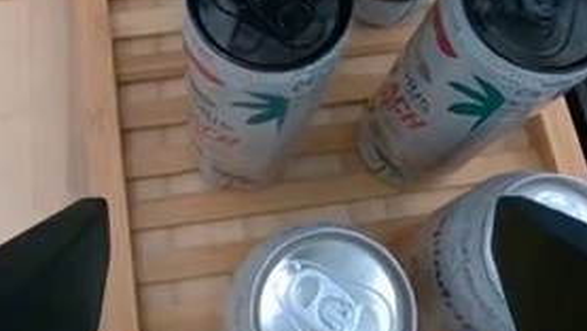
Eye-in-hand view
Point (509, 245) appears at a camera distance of 11 cm.
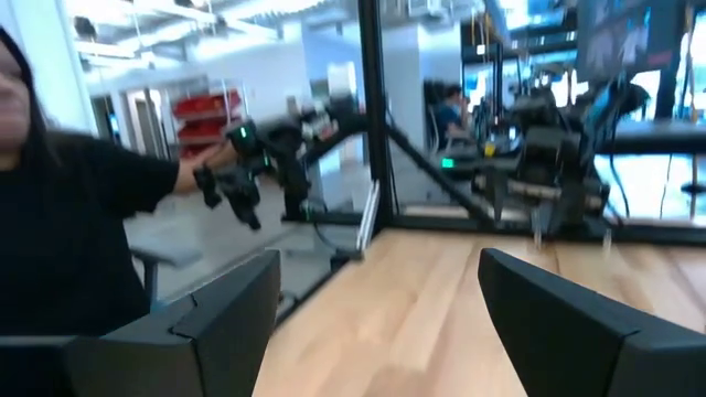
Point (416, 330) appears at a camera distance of 43 cm.
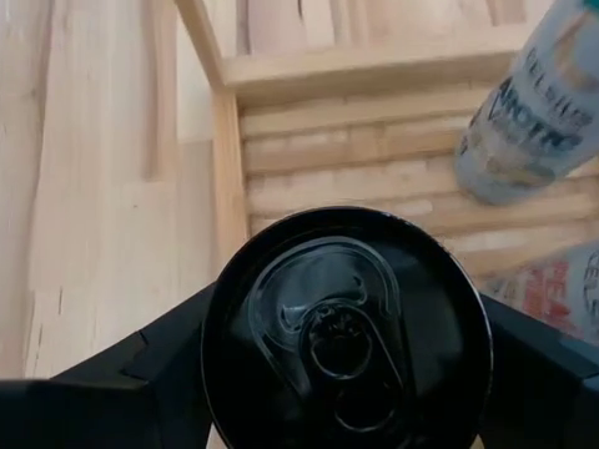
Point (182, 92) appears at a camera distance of 28 cm.
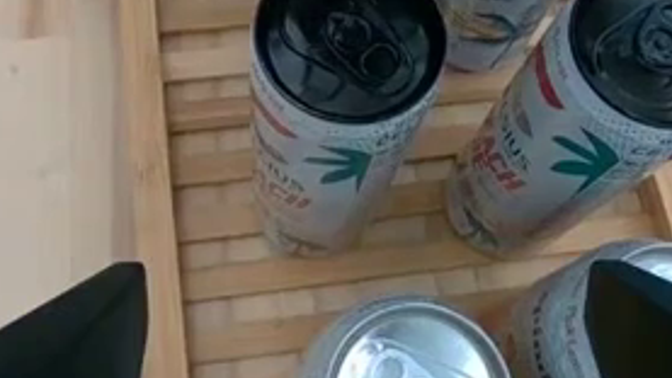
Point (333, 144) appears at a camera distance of 22 cm.
